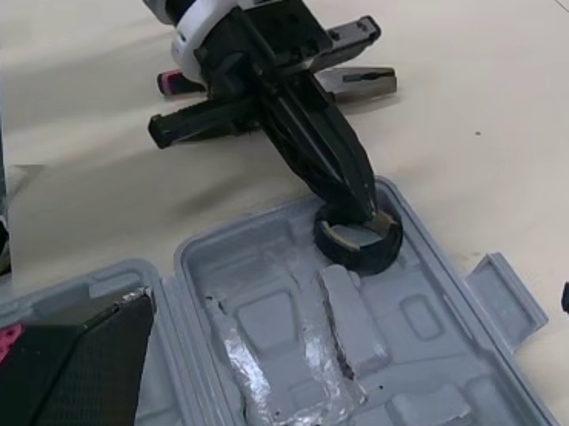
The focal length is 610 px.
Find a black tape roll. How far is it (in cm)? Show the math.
Location: (371, 257)
Opposite edges: (316, 242), (402, 237)
Size in the image = √((402 - 316)² + (242 - 237)²) = 86 px
True size ≈ 4.2 cm
Depth = focal length · true size / size in the image = 610 · 4.2 / 86 = 29.8 cm
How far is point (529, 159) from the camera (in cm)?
34.0
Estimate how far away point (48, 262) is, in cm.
33.1
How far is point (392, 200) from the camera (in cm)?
31.5
